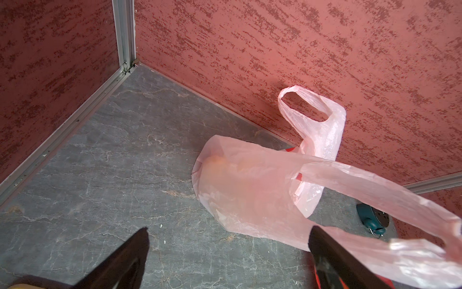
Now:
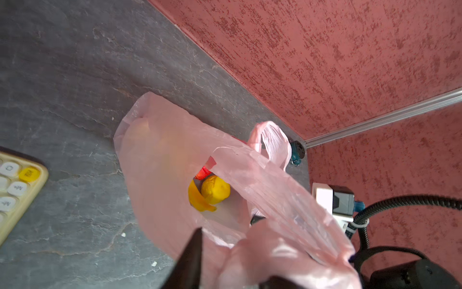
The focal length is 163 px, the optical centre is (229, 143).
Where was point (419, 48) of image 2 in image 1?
out of view
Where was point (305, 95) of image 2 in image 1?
[374, 144]
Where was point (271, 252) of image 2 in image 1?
moved
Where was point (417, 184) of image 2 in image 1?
out of view
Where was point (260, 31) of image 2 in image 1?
hidden
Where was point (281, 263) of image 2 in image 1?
moved
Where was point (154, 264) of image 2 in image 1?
out of view
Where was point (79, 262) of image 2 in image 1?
out of view
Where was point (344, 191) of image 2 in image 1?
moved
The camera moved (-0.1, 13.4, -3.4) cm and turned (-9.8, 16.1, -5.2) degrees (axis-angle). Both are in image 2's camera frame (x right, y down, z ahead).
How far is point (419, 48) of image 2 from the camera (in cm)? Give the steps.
Same point in image 1: out of view, so can't triangulate
Estimated depth ≈ 50.8 cm
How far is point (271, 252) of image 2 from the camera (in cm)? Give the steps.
Same point in image 1: it moved, so can't triangulate
Estimated depth ≈ 7.5 cm
